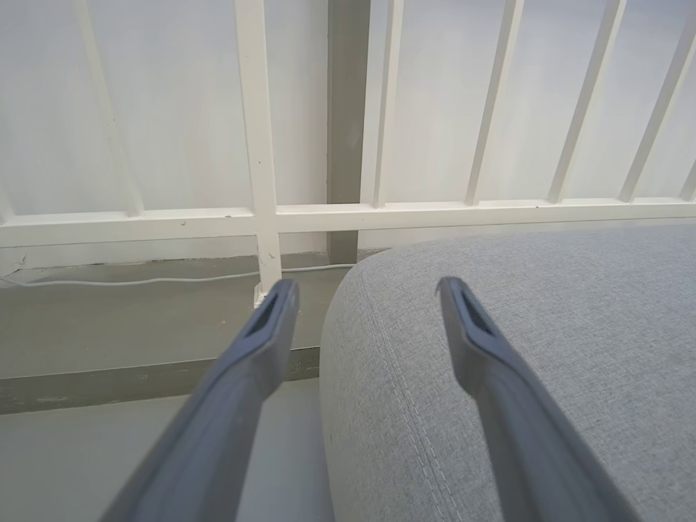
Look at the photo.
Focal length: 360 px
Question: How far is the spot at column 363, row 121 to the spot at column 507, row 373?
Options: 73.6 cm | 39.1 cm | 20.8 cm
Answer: 73.6 cm

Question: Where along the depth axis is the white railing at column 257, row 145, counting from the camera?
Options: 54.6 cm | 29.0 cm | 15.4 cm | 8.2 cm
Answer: 54.6 cm

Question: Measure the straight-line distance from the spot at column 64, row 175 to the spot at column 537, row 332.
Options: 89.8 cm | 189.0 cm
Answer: 89.8 cm

